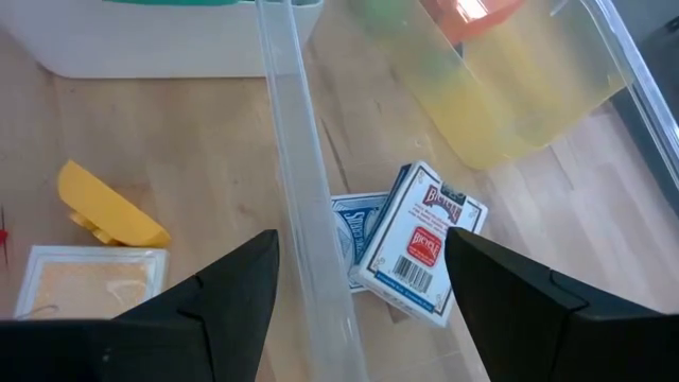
Facing the same way as the lens, would the flat pale pack be off to your right or left? Format: JSON
Answer: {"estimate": "left"}
Would a gripper entering from the right border of the photo reach the yellow block at pixel (x=106, y=218) sooner than one entering from the left border? Format: JSON
Answer: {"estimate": "no"}
Would shifting the gripper to the left, as the camera sees it, shrink its sideways misalignment with the flat pale pack? Format: JSON
Answer: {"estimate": "yes"}
